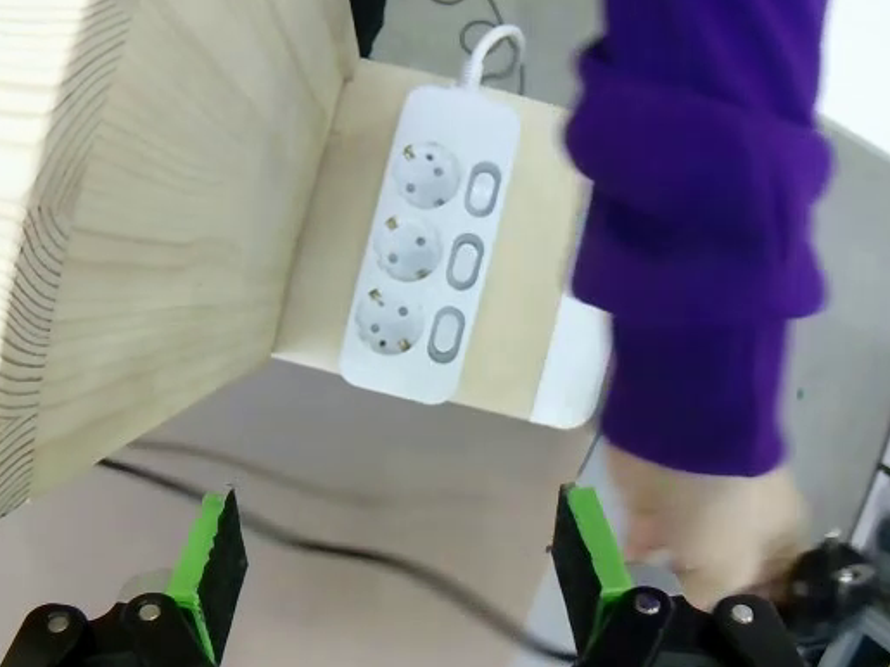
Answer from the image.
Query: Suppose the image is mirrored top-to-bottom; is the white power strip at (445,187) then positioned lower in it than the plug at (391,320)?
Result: yes
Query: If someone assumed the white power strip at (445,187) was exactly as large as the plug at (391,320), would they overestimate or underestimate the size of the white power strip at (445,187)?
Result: underestimate
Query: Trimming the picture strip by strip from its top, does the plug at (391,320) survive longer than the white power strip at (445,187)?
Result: yes
